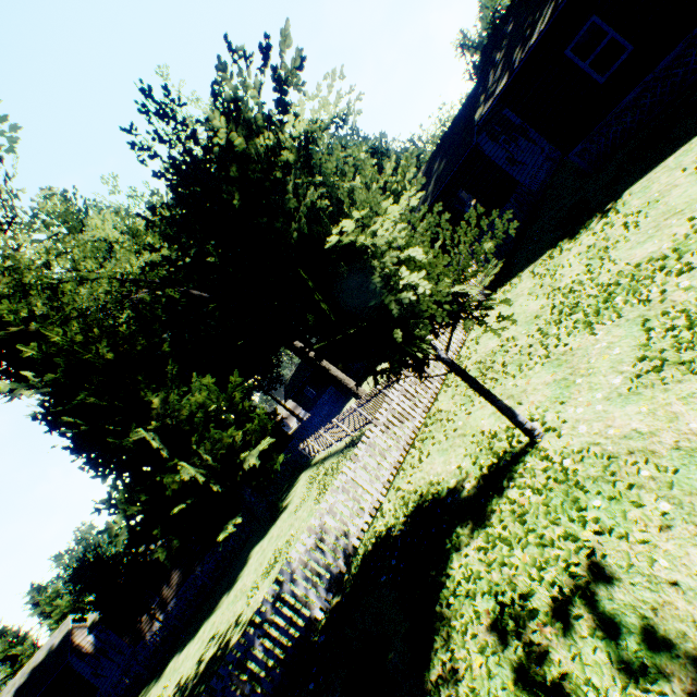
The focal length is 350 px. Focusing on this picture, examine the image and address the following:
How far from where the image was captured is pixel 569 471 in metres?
4.40

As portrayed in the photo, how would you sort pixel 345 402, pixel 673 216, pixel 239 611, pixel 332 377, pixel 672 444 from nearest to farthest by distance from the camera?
pixel 672 444 < pixel 673 216 < pixel 239 611 < pixel 332 377 < pixel 345 402

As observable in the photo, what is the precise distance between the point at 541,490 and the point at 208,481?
61.6ft

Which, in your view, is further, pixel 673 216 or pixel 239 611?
pixel 239 611

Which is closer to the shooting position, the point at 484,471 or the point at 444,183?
the point at 484,471

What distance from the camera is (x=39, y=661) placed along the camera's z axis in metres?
24.7

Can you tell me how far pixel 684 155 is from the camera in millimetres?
7609

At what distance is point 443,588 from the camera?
4.79 m

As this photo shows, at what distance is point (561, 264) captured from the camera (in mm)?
9336

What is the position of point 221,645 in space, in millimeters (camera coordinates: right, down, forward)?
(-4414, 10325, 12125)

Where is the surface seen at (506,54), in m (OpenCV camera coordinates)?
(5.67, -10.50, 12.47)

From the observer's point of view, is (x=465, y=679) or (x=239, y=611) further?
(x=239, y=611)

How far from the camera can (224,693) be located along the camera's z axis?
20.2 ft

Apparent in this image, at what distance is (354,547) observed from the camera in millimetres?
8148

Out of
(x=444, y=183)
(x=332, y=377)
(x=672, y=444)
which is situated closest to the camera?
(x=672, y=444)

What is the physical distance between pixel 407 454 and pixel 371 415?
17.6 feet

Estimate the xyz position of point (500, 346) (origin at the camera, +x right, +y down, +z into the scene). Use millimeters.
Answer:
(3903, -42, 8953)

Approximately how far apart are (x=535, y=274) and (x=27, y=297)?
25448mm

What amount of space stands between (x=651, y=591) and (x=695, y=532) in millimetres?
663

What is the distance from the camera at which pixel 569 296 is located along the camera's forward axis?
7695mm

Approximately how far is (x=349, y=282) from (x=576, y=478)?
3.59 meters

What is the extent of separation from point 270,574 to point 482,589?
1113 cm

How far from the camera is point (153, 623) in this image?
27.6 metres
